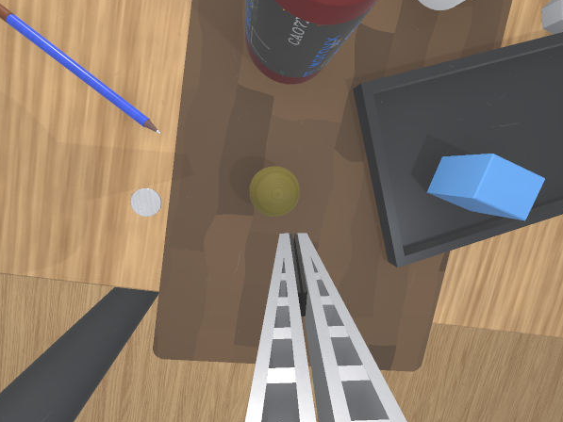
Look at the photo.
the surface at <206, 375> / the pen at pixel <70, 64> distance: 140.3 centimetres
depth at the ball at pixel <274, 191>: 16.7 centimetres
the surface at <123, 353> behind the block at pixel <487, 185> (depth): 98.0 centimetres
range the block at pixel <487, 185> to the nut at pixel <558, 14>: 16.2 centimetres
